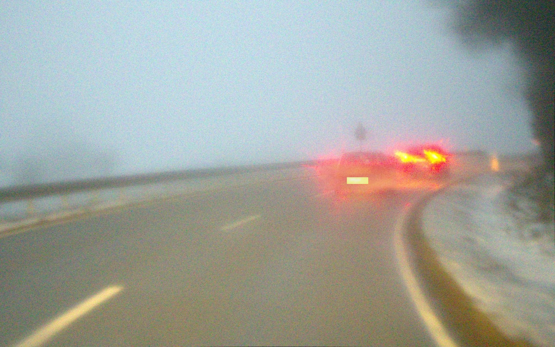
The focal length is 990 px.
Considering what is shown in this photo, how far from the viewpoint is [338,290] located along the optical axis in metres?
11.0

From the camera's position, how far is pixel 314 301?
10.3 metres

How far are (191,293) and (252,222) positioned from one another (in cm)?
962

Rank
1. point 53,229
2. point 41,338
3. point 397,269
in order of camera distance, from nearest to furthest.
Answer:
point 41,338, point 397,269, point 53,229

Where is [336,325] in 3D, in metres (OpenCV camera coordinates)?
(0.55, 1.39, 8.94)

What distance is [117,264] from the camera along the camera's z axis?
12949mm

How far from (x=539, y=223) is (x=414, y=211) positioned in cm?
414

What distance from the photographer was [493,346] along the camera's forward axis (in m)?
7.89

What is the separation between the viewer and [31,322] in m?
8.83

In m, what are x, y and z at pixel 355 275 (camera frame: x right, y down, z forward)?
(0.99, 1.30, 12.21)

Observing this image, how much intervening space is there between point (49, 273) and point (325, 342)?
491 cm

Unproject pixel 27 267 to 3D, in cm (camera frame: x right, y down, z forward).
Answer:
(-314, 122, 1251)

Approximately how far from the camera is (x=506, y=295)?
1051 cm

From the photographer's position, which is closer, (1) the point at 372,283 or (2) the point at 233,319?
(2) the point at 233,319

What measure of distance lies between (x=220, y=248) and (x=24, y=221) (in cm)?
527

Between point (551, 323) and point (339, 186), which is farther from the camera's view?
point (339, 186)

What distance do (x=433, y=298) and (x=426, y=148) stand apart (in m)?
32.1

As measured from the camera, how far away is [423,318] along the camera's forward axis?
30.7 ft

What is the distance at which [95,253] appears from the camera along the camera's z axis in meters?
14.3

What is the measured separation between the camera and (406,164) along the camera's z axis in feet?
138

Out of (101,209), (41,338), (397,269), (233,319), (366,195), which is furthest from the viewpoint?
(366,195)

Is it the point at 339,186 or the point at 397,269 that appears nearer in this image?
the point at 397,269

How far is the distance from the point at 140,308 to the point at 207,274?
9.04ft
